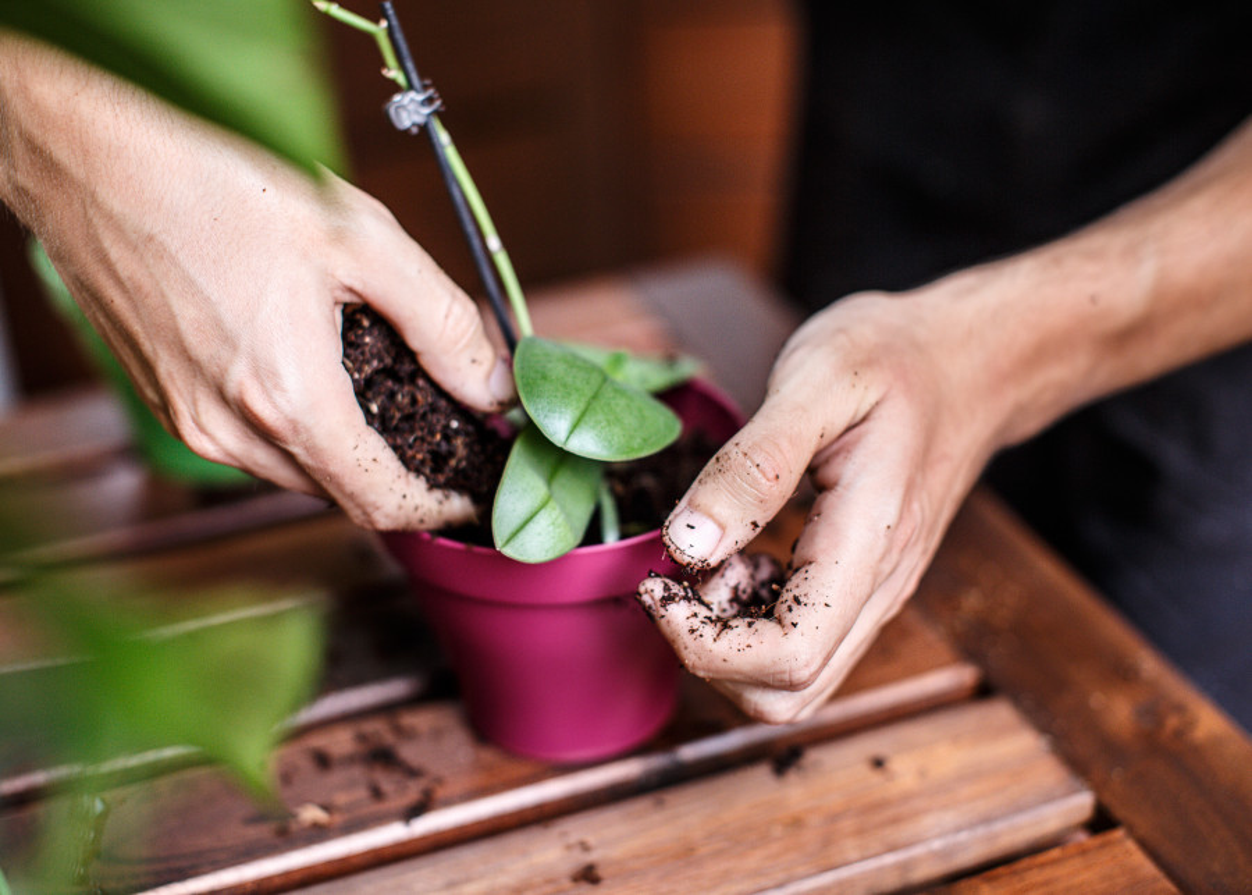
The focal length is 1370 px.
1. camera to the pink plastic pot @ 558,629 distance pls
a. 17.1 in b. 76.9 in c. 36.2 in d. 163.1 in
a
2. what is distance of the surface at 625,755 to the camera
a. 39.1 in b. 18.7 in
b
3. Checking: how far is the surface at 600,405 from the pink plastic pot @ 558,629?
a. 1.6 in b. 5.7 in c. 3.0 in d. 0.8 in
c
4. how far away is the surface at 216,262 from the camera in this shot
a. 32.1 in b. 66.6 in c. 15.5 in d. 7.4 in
c
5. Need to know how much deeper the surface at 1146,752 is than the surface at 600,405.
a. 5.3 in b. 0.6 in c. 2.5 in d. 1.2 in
c
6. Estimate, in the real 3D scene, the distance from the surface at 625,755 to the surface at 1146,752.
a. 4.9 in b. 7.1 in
b
